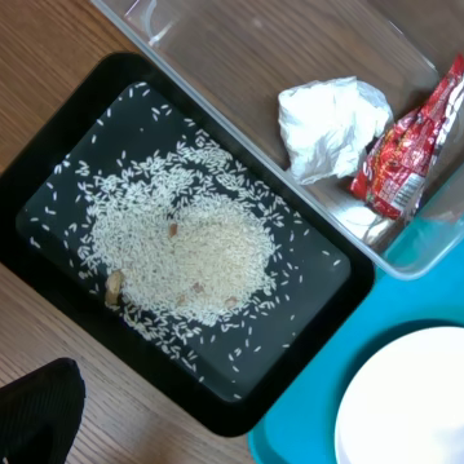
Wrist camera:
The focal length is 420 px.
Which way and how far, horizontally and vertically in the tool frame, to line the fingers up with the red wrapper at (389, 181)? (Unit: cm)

8.3cm right and 3.9cm down

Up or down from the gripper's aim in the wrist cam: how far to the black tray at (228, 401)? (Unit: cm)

21.9cm down

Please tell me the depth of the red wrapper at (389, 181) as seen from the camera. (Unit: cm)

33.8cm

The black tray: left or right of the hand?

left

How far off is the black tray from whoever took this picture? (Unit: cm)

36.5cm

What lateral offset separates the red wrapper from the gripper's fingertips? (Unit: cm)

8.3cm right

